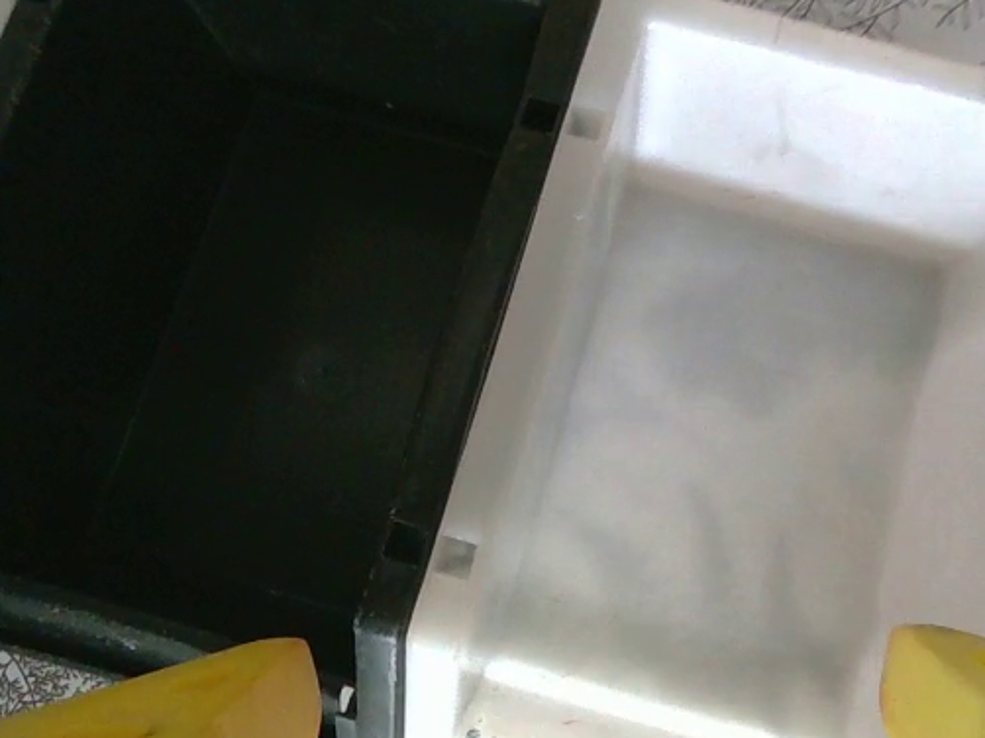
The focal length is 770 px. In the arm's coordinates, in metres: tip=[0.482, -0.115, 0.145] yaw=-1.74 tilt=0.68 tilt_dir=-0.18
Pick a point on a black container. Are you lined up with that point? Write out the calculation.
Black container: pixel (252, 154)
Spot straight below the gripper: (594, 614)
Gap right in the image ≈ -0.104 m
Gap up in the image ≈ 0.139 m
Image right, in the arm's axes = (cos(yaw), sin(yaw)) = (cos(-1.74), sin(-1.74)) = (-0.168, -0.986)
Image up, in the arm's axes = (-sin(yaw), cos(yaw)) = (0.986, -0.168)
Move = gap right * image right + gap up * image up = -0.104 * (-0.168, -0.986) + 0.139 * (0.986, -0.168) = (0.155, 0.079) m
Goal = tip + move = (0.482, -0.115) + (0.155, 0.079) = (0.637, -0.036) m
Length of the move = sqrt(0.155^2 + 0.079^2) = 0.174 m
Lined up (within 0.02 m)? 0.174 >= 0.02, so no
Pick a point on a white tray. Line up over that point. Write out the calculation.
White tray: pixel (801, 401)
Spot straight below the gripper: (594, 614)
Gap right in the image ≈ 0.061 m
Gap up in the image ≈ 0.058 m
Image right, in the arm's axes = (cos(yaw), sin(yaw)) = (cos(-1.74), sin(-1.74)) = (-0.168, -0.986)
Image up, in the arm's axes = (-sin(yaw), cos(yaw)) = (0.986, -0.168)
Move = gap right * image right + gap up * image up = 0.061 * (-0.168, -0.986) + 0.058 * (0.986, -0.168) = (0.047, -0.070) m
Goal = tip + move = (0.482, -0.115) + (0.047, -0.070) = (0.529, -0.185) m
Length of the move = sqrt(0.047^2 + (-0.070)^2) = 0.084 m
Lined up before moving (within 0.02 m)? 0.084 >= 0.02, so no
